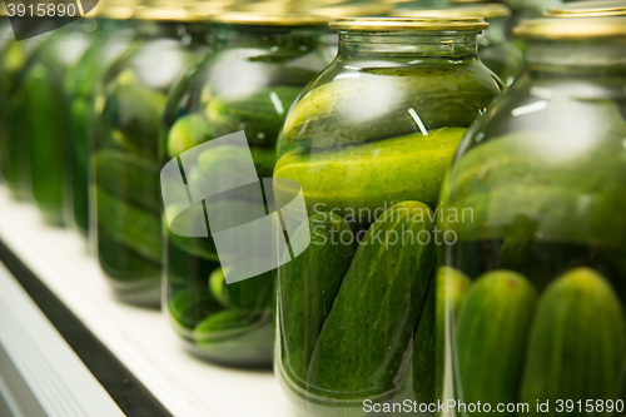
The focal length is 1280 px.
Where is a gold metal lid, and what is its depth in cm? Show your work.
Pixel: (410, 24)
Opposite edges: (331, 24), (487, 24)
Apparent span = 487 − 331 = 156 px
Physical span ≈ 8.7 cm
Distance = focal length × physical span ÷ apparent span = 1280 × 8.7 ÷ 156 = 71.4 cm
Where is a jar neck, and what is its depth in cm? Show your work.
Pixel: (408, 44)
Opposite edges: (339, 44), (476, 44)
Apparent span = 476 − 339 = 137 px
Physical span ≈ 7.8 cm
Distance = focal length × physical span ÷ apparent span = 1280 × 7.8 ÷ 137 = 72.9 cm
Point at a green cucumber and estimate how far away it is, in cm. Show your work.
Pixel: (388, 104)
Opposite edges: (286, 122), (498, 87)
Apparent span = √((498 − 286)² + (122 − 87)²) = 215 px
Physical span ≈ 12.2 cm
Distance = focal length × physical span ÷ apparent span = 1280 × 12.2 ÷ 215 = 72.6 cm
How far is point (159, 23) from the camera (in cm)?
107.0
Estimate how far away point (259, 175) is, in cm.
87.5
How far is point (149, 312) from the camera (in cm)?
107.3
